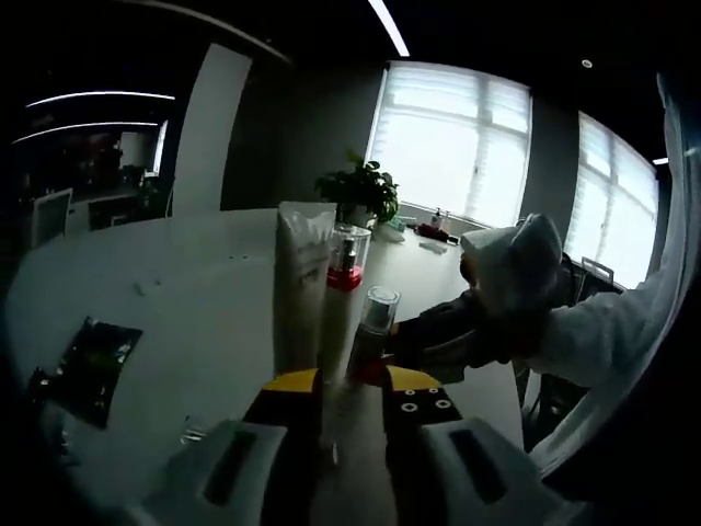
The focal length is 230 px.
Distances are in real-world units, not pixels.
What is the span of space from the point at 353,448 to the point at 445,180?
98.06 inches

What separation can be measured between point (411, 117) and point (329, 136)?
992mm

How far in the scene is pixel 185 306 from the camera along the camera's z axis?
27.9 cm

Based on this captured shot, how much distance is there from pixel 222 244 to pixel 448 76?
2.852 m

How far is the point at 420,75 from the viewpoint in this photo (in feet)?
6.470

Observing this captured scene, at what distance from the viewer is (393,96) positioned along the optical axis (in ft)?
7.147

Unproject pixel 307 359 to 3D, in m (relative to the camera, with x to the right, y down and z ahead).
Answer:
(-0.037, 0.075, 0.166)

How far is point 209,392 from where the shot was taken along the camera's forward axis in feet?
0.550

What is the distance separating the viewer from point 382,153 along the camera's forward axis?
2409 mm

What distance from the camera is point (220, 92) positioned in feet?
5.965

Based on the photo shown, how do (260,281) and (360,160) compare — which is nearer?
(260,281)

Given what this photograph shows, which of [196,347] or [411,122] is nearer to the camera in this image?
[196,347]

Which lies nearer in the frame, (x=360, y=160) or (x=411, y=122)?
(x=360, y=160)

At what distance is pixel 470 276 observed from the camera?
0.158 meters

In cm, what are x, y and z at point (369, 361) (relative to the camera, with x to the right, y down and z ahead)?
(1.4, 8.9, 19.6)

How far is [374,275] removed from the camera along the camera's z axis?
569 mm

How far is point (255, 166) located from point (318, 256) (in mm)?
3141
